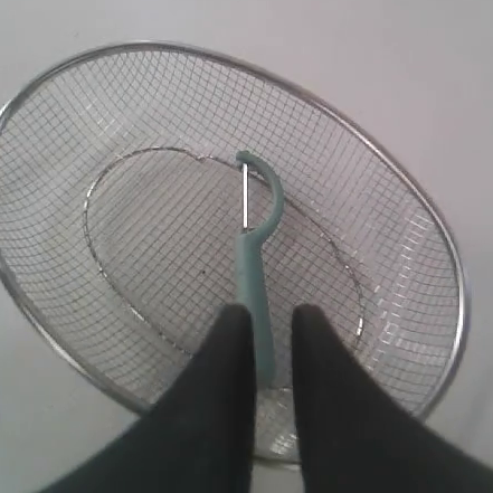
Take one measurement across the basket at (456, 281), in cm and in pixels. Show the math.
Actual span ≈ 30.9 cm
Opposite edges: (10, 101), (435, 404)
Apparent span = √((435 − 10)² + (404 − 101)²) = 522 px
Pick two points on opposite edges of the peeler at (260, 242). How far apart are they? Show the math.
Actual span ≈ 15.7 cm
Opposite edges: (259, 388), (261, 159)
Apparent span = √((261 − 259)² + (388 − 159)²) = 229 px
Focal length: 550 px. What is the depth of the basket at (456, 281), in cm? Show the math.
Depth = focal length × actual span ÷ apparent span = 550 × 30.9 ÷ 522 = 32.6 cm
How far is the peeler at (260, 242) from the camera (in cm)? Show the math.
Depth = focal length × actual span ÷ apparent span = 550 × 15.7 ÷ 229 = 37.7 cm
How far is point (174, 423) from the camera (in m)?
0.08
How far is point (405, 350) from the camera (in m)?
0.33
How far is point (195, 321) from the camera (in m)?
0.36
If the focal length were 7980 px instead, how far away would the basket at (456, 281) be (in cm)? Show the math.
Depth = focal length × actual span ÷ apparent span = 7980 × 30.9 ÷ 522 = 472.4 cm
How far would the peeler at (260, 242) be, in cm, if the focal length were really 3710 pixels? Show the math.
Depth = focal length × actual span ÷ apparent span = 3710 × 15.7 ÷ 229 = 254.4 cm
